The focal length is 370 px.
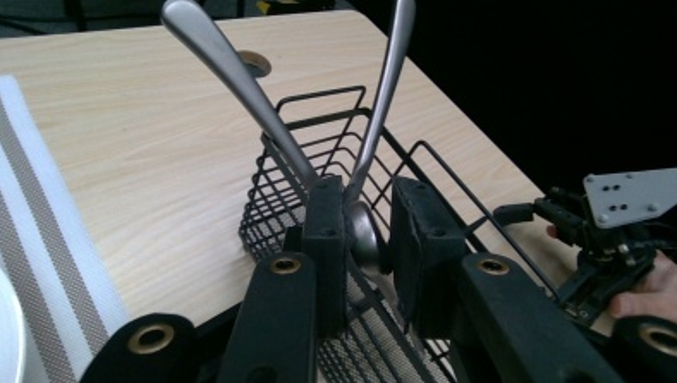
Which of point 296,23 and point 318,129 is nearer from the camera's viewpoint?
point 318,129

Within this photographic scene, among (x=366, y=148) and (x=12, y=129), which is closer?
(x=366, y=148)

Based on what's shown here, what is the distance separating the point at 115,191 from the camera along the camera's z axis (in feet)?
0.95

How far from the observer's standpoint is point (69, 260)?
252mm

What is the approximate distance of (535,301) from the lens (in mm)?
61

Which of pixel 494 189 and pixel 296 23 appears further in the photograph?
pixel 296 23

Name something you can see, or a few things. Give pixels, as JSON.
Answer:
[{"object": "knife handle", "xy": [365, 234]}]

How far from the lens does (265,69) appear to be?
437mm

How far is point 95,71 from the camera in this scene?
0.35 m

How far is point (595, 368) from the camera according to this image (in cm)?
4.8

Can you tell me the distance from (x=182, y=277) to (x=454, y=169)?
317mm

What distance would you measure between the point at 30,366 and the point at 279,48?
39.2cm

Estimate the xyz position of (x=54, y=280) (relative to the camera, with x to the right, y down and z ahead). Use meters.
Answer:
(-0.187, 0.059, 0.242)

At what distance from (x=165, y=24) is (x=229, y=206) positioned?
18.1 centimetres

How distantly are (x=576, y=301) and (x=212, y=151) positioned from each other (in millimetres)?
354

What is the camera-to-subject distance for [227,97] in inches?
15.41

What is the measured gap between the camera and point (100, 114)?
0.33 metres

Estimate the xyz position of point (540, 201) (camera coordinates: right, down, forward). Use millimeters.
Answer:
(209, 11, 385)
